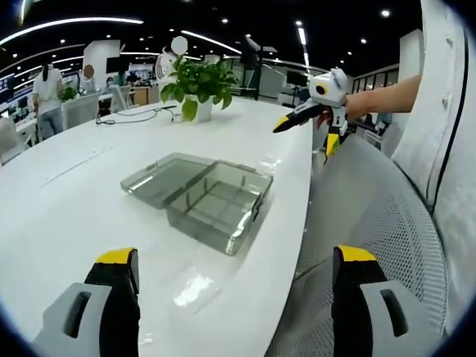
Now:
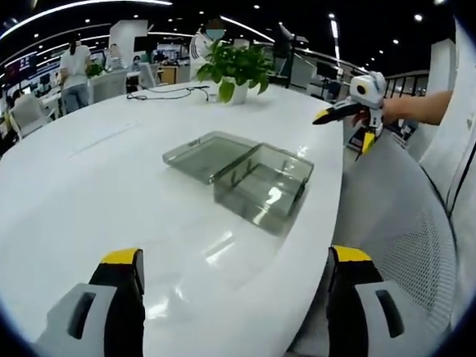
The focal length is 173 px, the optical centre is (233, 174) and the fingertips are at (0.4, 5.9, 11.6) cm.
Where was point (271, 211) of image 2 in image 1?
[228, 231]
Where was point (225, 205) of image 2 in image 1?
[180, 228]
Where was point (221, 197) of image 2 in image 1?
[176, 221]
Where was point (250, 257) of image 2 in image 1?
[205, 281]
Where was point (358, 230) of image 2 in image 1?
[332, 239]
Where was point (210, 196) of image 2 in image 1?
[165, 220]
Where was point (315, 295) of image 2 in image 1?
[282, 315]
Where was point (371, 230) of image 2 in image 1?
[347, 237]
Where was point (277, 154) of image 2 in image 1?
[234, 170]
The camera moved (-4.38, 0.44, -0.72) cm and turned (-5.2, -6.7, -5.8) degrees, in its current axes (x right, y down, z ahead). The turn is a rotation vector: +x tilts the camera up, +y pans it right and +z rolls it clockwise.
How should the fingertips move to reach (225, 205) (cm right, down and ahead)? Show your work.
Same point in image 1: (180, 228)
Lens distortion: too large to triangulate
Depth by eye ≈ 25.5 cm
Right of the camera = (x − centre x) × depth / focal length = (225 − 233) × 25.5 / 173 = -1.2 cm
Down from the camera = (y − centre y) × depth / focal length = (205 − 174) × 25.5 / 173 = 4.6 cm
Offset = (right, down, depth) − fingertips = (-1.2, 4.6, 25.5) − (0.4, 5.9, 11.6) = (-1.6, -1.3, 13.9) cm
Would closing now pinch that exact spot? no
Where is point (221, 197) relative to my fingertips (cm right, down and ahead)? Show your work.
Same point in image 1: (176, 221)
Lens distortion: too large to triangulate
Depth by eye ≈ 25.0 cm
Right of the camera = (x − centre x) × depth / focal length = (221 − 233) × 25.0 / 173 = -1.7 cm
Down from the camera = (y − centre y) × depth / focal length = (197 − 174) × 25.0 / 173 = 3.3 cm
Offset = (right, down, depth) − fingertips = (-1.7, 3.3, 25.0) − (0.4, 5.9, 11.6) = (-2.1, -2.6, 13.4) cm
Would closing now pinch that exact spot? no
